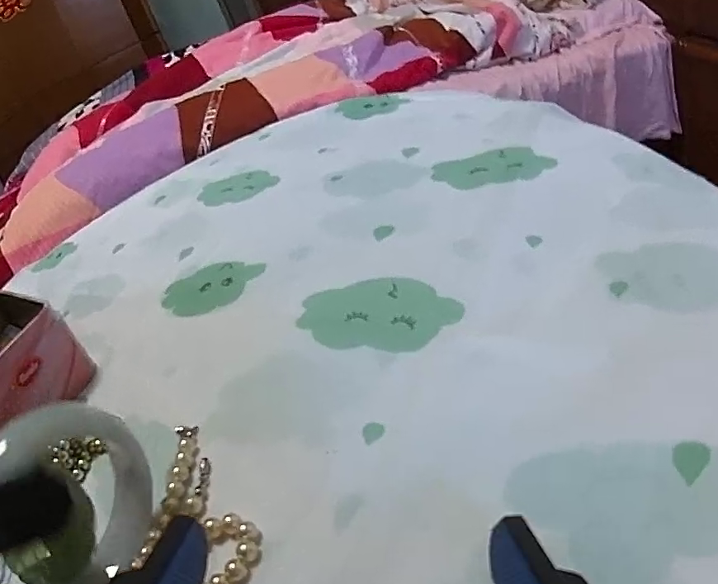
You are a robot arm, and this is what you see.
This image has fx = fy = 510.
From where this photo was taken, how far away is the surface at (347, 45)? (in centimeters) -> 103.0 cm
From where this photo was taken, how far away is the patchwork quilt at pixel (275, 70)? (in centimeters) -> 98.5 cm
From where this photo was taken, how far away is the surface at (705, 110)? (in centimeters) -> 104.2 cm
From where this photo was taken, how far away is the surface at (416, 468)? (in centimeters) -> 14.5 cm
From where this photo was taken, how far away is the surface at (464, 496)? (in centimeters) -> 13.2 cm
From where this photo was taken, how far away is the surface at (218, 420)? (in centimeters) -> 18.8 cm
